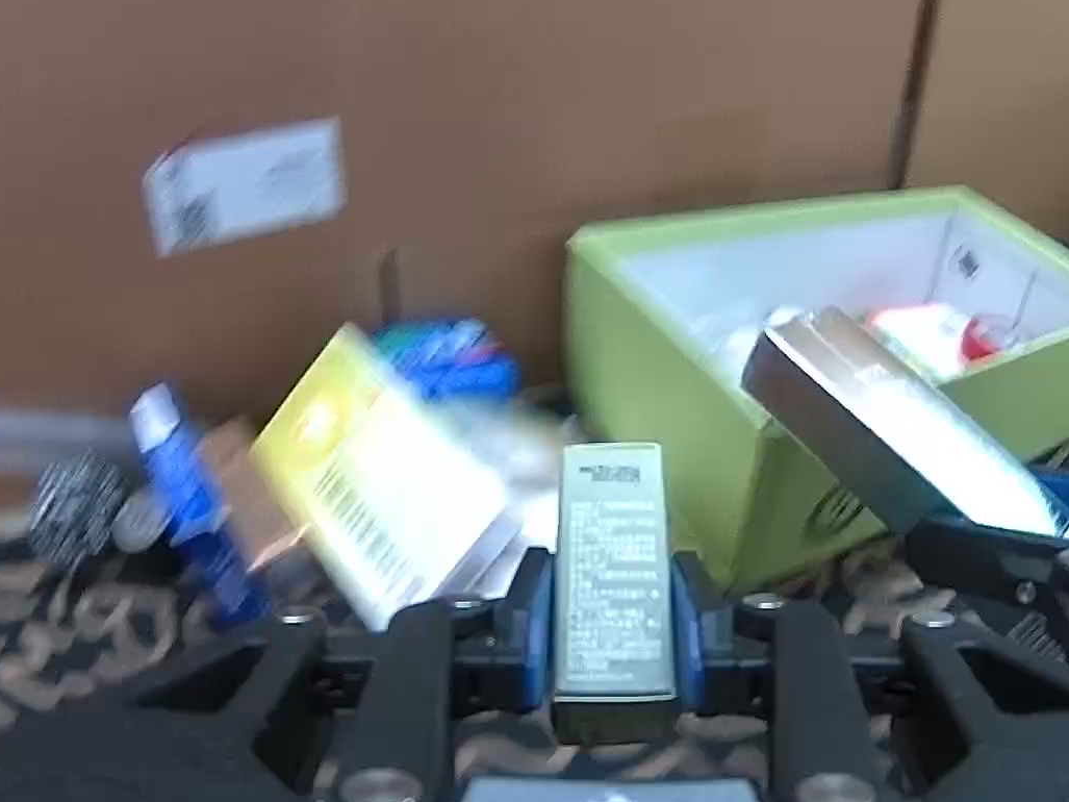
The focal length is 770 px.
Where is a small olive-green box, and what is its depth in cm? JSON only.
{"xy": [613, 570], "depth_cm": 12.8}
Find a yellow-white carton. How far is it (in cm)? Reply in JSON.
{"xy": [387, 476], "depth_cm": 29.1}
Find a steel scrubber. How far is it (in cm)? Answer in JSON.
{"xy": [80, 502], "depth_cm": 27.8}
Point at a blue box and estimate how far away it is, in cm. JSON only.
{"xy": [189, 507], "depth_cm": 25.5}
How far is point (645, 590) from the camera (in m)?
0.12
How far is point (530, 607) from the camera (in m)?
0.11
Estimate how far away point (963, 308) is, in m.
0.49
